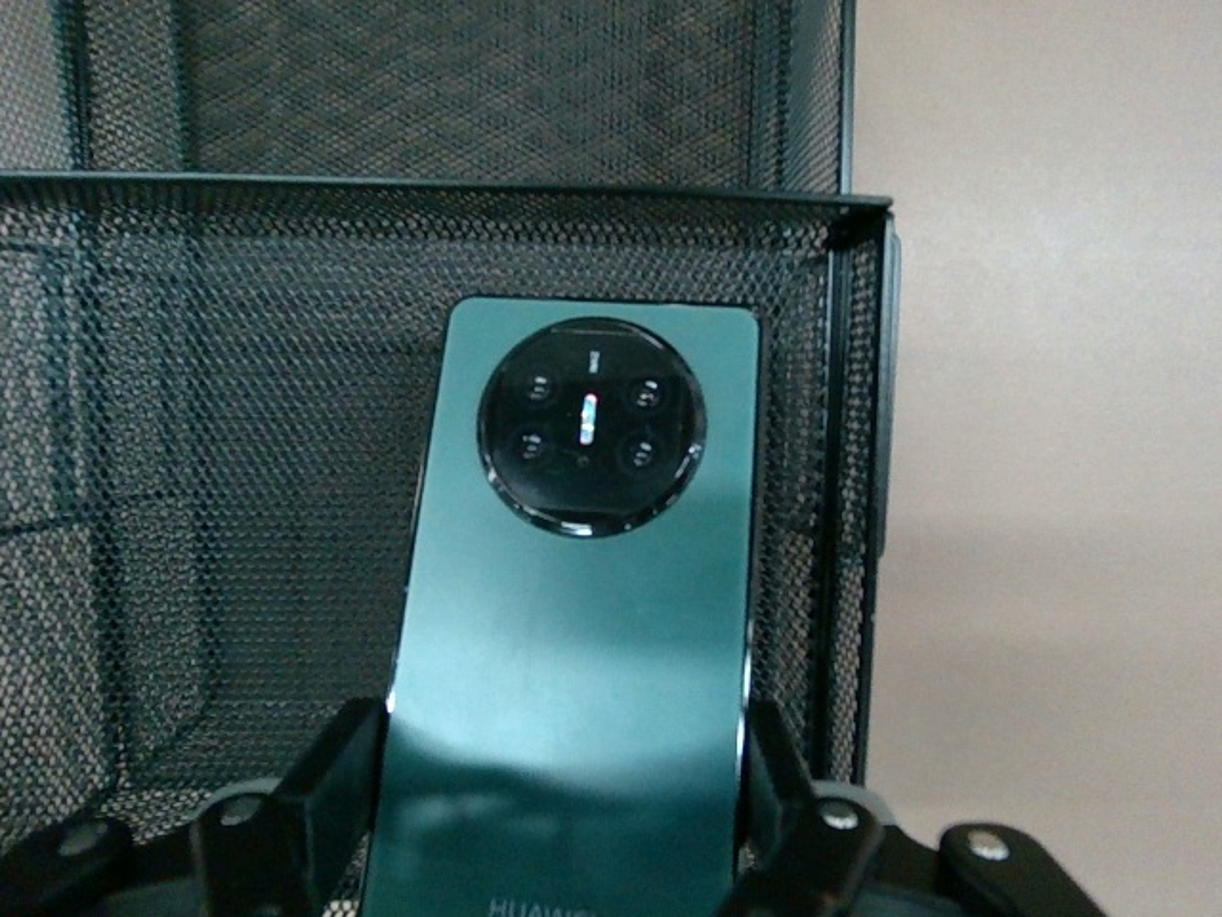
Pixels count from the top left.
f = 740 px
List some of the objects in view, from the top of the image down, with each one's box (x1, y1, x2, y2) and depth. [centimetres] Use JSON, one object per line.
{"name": "black mesh basket", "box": [0, 0, 853, 193], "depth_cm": 31.4}
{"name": "black mesh basket", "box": [0, 176, 892, 850], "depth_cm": 31.2}

